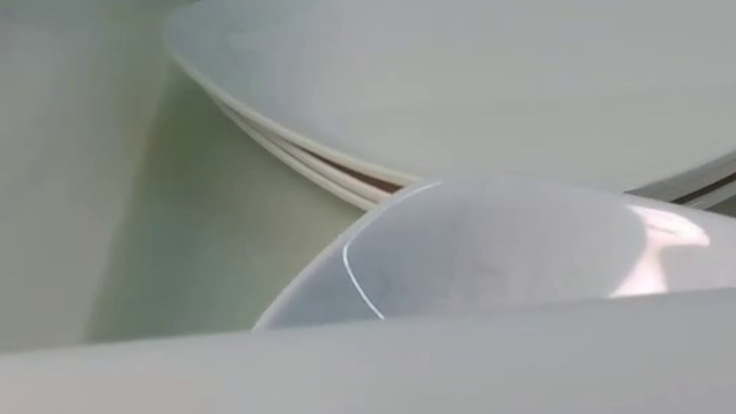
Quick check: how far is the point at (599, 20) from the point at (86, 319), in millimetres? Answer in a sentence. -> The vector from the point at (599, 20) to the point at (86, 319) has a length of 226 millimetres.
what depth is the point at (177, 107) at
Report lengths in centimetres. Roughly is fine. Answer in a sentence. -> The distance from the camera to the point at (177, 107) is 50 centimetres.
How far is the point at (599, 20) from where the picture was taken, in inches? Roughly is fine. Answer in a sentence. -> The point at (599, 20) has a depth from the camera of 18 inches.
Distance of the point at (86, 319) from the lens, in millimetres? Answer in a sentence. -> The estimated depth of the point at (86, 319) from the camera is 381 millimetres.
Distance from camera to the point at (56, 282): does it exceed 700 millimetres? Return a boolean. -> False
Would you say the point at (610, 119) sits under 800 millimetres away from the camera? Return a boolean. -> True
